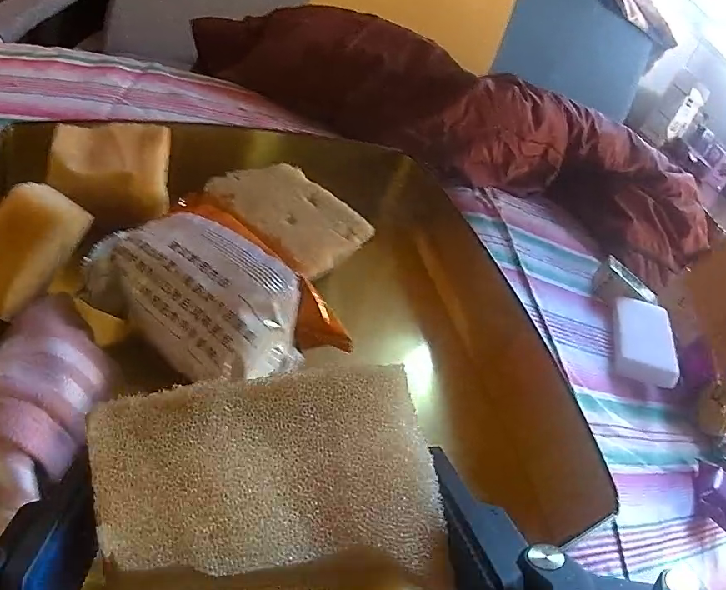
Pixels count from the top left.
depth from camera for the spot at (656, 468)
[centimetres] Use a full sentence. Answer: Relative to the camera, the spot at (656, 468) sits at a depth of 32.9 cm.
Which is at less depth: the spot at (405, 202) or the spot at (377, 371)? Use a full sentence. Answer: Comparing how far the spot at (405, 202) and the spot at (377, 371) are from the camera, the nearer is the spot at (377, 371).
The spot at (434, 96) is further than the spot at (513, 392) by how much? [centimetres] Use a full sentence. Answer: The depth gap between the spot at (513, 392) and the farther spot at (434, 96) is 13.6 cm.
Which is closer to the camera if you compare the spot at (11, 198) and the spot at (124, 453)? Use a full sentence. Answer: The nearer to the camera, of the spot at (11, 198) and the spot at (124, 453), is the spot at (124, 453).
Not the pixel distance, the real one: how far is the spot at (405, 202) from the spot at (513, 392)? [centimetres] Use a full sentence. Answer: The direct distance between the spot at (405, 202) and the spot at (513, 392) works out to 16.1 cm.
